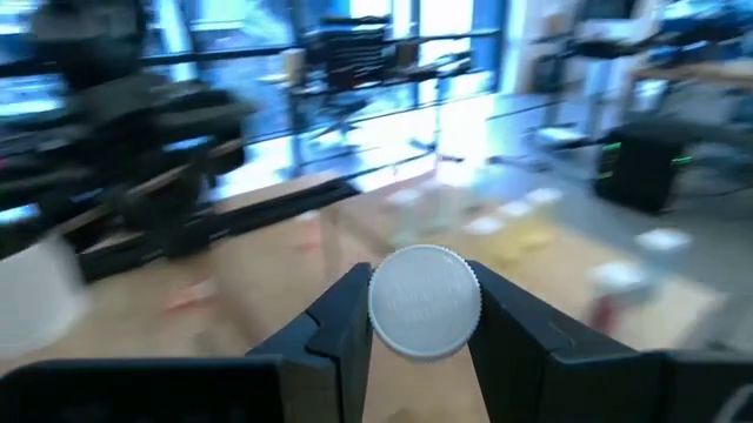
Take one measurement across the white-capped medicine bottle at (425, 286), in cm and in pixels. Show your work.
Actual size ≈ 2.6 cm
Edges: (425, 244), (425, 361)
Size in pixels = 361 - 244 = 117 px
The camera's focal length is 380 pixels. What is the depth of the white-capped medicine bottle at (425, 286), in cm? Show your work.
Distance = focal length · actual size / size in pixels = 380 · 2.6 / 117 = 8.4 cm
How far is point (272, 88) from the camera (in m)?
3.44
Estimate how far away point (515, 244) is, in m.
0.39
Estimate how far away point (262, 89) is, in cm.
343.3
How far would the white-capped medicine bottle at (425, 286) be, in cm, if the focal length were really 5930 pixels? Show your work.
Distance = focal length · actual size / size in pixels = 5930 · 2.6 / 117 = 131.8 cm
